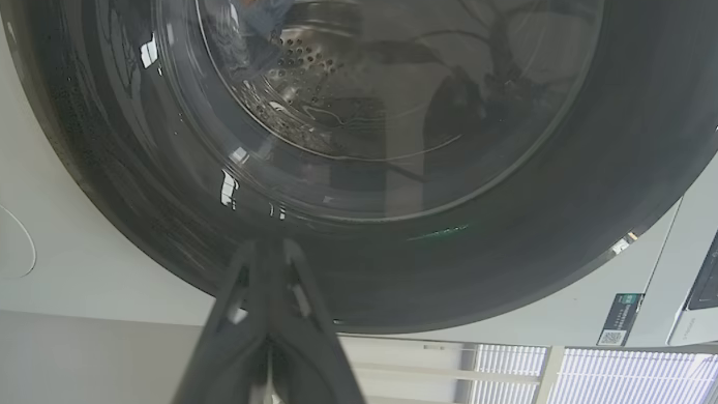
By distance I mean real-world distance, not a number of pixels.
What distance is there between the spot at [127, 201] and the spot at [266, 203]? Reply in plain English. About 108 millimetres apart.
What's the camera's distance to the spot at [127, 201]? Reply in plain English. 372 millimetres, roughly.
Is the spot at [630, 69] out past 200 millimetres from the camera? Yes.
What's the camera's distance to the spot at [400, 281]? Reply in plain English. About 411 millimetres.
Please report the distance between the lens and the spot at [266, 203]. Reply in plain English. The spot at [266, 203] sits about 402 millimetres away.
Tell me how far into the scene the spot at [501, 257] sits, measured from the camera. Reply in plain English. Roughly 399 millimetres from the viewpoint.
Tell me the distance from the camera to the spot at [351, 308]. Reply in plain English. Around 417 millimetres.
